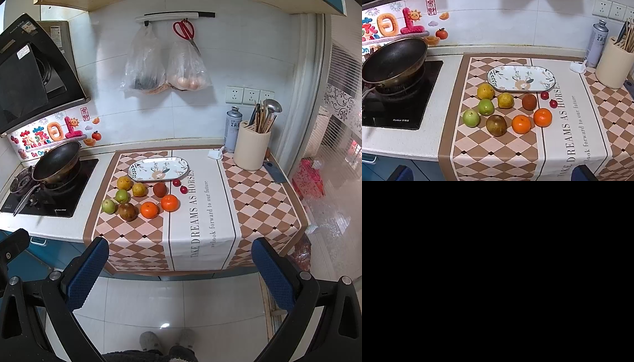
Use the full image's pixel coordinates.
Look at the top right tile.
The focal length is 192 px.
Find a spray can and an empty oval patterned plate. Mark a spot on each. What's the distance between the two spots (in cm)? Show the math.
Spray can: at (597, 42), depth ~ 75.0 cm
Empty oval patterned plate: at (521, 81), depth ~ 77.9 cm
Offset in the image plane ~ 41.8 cm
Depth offset = 77.9 - 75.0 = 2.9 cm
Total distance = sqrt(offset in the image plane**2 + depth offset**2) = sqrt(41.8**2 + 2.9**2) = 41.9 cm
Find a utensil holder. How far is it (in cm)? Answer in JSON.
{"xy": [616, 66], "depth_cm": 67.4}
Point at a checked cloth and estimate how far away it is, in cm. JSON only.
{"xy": [490, 156], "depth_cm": 56.9}
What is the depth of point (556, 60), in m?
0.89
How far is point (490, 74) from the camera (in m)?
0.78
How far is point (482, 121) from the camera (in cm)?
65.7
